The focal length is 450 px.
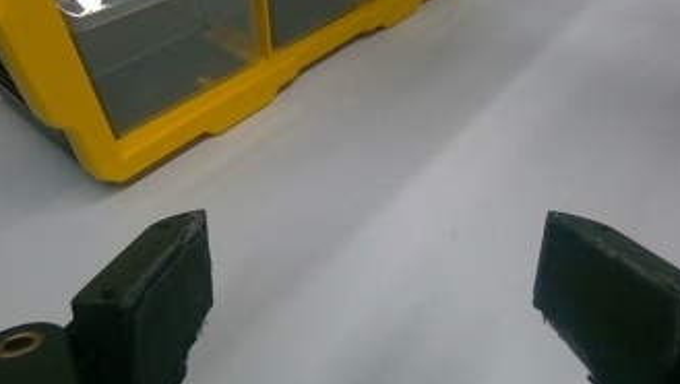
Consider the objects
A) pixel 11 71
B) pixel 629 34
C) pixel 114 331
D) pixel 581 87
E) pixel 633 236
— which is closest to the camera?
pixel 114 331

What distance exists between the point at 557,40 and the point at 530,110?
116 mm

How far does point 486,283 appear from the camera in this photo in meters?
0.227

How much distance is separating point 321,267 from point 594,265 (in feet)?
0.549

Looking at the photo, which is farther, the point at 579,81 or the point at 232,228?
the point at 579,81

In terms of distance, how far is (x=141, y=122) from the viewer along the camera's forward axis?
0.254 meters

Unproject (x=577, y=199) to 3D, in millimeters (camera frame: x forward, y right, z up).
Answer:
(270, 142, -4)

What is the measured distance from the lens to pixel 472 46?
15.10 inches

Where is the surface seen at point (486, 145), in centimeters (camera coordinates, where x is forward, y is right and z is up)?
(29.9, 9.7, 3.1)

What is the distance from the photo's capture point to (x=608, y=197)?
0.892 feet

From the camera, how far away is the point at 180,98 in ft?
0.882

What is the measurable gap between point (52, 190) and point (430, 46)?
0.978ft

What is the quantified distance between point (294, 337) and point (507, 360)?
97 millimetres

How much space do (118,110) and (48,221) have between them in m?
0.073

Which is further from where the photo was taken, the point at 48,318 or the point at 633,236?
the point at 633,236

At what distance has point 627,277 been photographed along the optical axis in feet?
0.215

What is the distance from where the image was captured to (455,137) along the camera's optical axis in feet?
0.994

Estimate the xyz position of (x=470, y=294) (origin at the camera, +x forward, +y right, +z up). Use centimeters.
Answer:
(22.2, 6.5, -5.1)

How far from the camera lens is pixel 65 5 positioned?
0.614ft

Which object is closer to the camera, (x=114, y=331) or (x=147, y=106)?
(x=114, y=331)

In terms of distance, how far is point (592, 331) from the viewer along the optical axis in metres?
0.073

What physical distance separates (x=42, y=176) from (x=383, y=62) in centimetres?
25.1

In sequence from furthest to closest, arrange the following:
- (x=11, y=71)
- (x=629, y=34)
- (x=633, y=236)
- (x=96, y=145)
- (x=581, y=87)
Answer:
(x=629, y=34), (x=581, y=87), (x=633, y=236), (x=96, y=145), (x=11, y=71)
